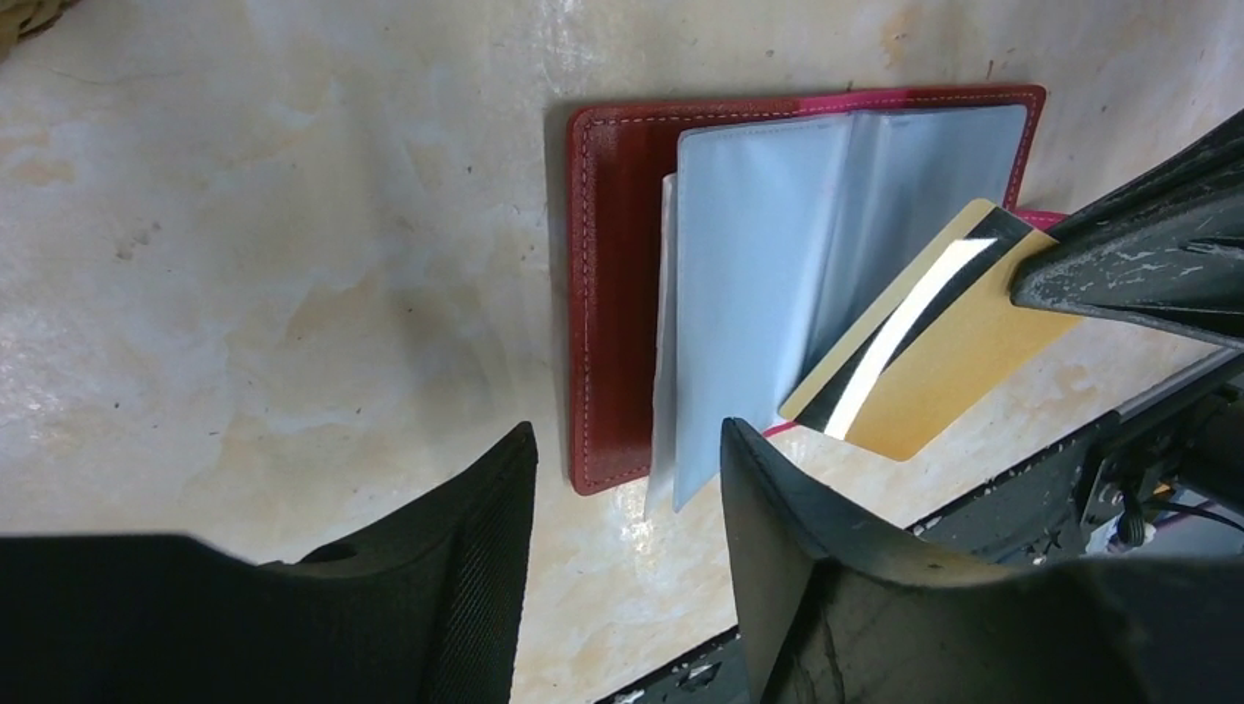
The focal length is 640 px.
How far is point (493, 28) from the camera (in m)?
0.120
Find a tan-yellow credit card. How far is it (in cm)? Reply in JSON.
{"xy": [939, 341], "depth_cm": 18.2}
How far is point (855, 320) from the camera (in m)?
0.176
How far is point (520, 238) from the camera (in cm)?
14.2
